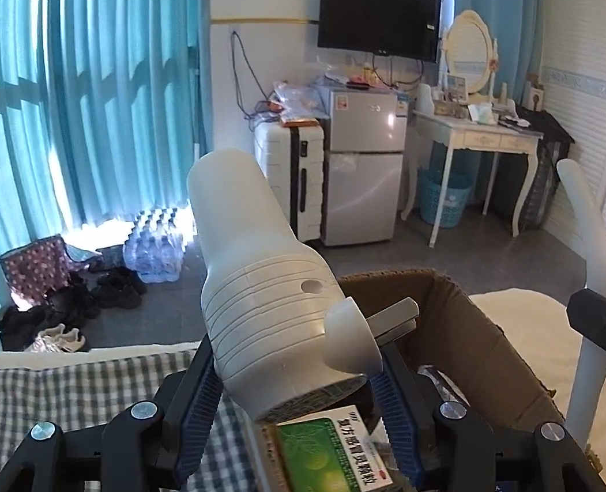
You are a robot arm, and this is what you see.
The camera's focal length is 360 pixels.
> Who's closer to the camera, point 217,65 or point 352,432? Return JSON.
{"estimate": "point 352,432"}
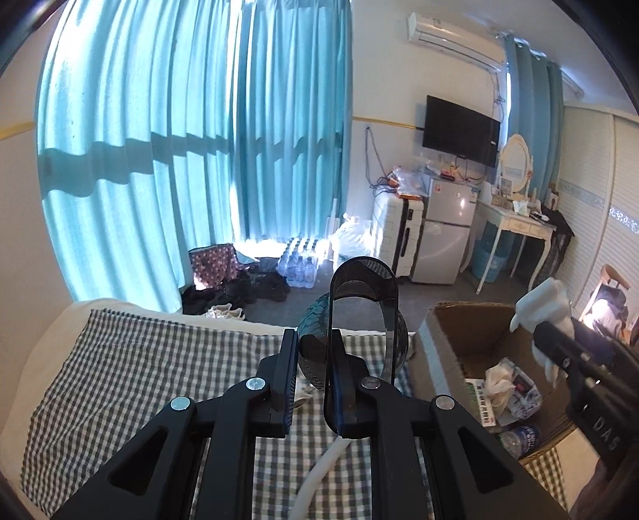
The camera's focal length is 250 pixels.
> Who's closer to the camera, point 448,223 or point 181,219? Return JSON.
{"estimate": "point 181,219"}
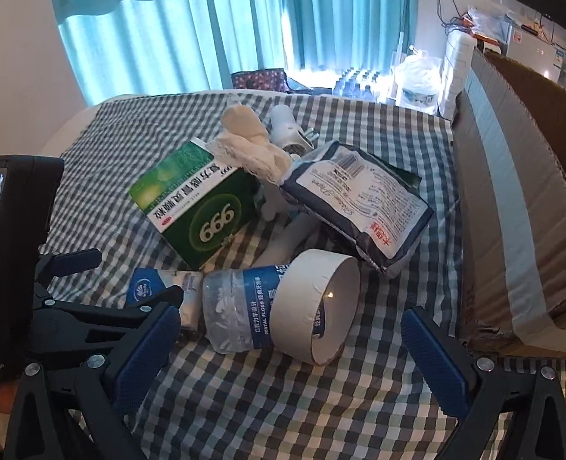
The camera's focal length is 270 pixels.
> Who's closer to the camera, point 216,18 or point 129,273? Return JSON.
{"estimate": "point 129,273"}
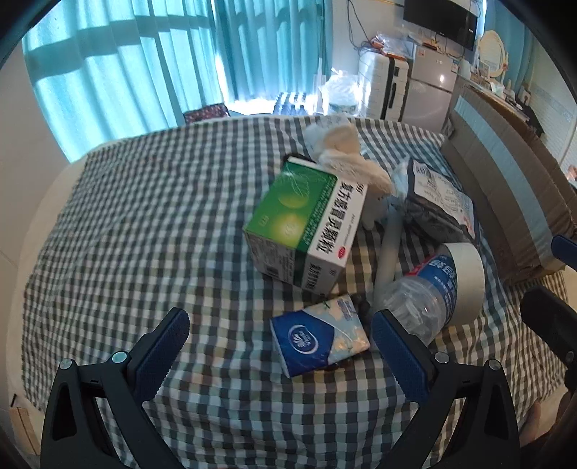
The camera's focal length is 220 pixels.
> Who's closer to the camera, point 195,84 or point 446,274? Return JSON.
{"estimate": "point 446,274"}
